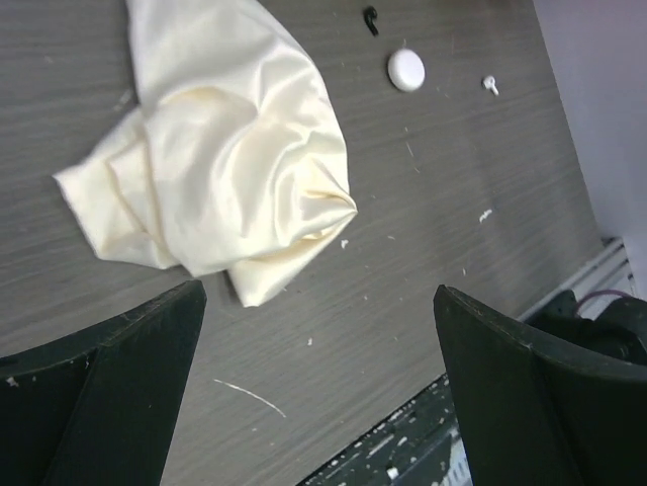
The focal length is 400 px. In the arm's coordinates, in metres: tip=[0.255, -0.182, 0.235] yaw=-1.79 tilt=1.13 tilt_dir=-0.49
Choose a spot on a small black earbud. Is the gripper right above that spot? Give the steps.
Small black earbud: at (369, 15)
Spot straight below the gripper: (192, 302)
Offset right in the image ≈ 0.173 m
Offset up in the image ≈ 0.333 m
Image right, in the arm's axes = (cos(yaw), sin(yaw)) = (cos(-1.79), sin(-1.79)) = (-0.217, -0.976)
Image up, in the arm's axes = (-sin(yaw), cos(yaw)) = (0.976, -0.217)
Move = offset right × image right + offset up × image up = 0.173 × (-0.217, -0.976) + 0.333 × (0.976, -0.217) = (0.287, -0.241) m
Target = tip + move = (0.255, -0.182) + (0.287, -0.241) = (0.542, -0.423) m
Length of the move = √(0.287² + (-0.241)²) = 0.375 m
Lined up (within 0.02 m)? 0.375 ≥ 0.02, so no
